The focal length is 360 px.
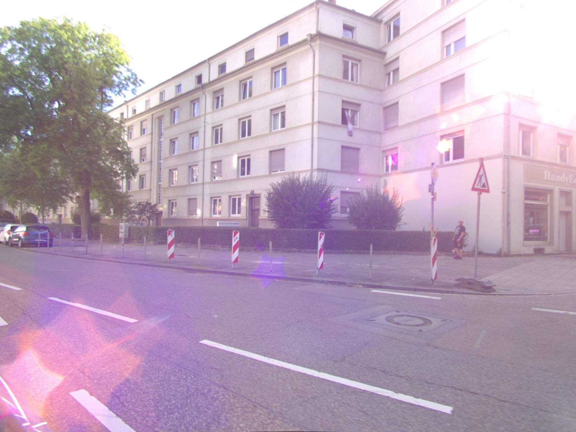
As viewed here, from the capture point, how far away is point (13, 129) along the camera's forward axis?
2440 cm

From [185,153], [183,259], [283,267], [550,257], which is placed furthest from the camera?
[185,153]

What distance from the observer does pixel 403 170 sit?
23.3 meters

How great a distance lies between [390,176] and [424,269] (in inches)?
542

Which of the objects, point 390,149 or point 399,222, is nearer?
point 399,222

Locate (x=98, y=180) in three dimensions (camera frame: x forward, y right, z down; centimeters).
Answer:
(2784, -1450, -262)

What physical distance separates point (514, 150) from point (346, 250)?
984 centimetres

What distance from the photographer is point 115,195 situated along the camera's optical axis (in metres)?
28.9

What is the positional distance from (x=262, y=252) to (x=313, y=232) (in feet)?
9.19

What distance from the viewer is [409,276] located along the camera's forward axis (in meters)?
9.87

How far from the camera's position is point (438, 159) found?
68.2 ft

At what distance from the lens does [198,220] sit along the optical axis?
32303mm

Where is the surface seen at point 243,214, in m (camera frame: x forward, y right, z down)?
(28.04, -3.46, -0.12)

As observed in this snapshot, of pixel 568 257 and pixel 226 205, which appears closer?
pixel 568 257

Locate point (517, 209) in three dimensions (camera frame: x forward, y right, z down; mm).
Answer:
(17586, 11413, -302)

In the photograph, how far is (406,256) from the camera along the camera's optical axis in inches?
613

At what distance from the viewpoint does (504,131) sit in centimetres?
1729

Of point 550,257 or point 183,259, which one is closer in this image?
point 183,259

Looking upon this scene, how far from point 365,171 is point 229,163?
1134 centimetres

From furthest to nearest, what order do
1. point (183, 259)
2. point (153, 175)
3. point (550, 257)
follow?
1. point (153, 175)
2. point (550, 257)
3. point (183, 259)

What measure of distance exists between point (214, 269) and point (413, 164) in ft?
51.6

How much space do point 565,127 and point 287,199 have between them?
16.0 metres

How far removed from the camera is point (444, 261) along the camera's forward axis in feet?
45.3
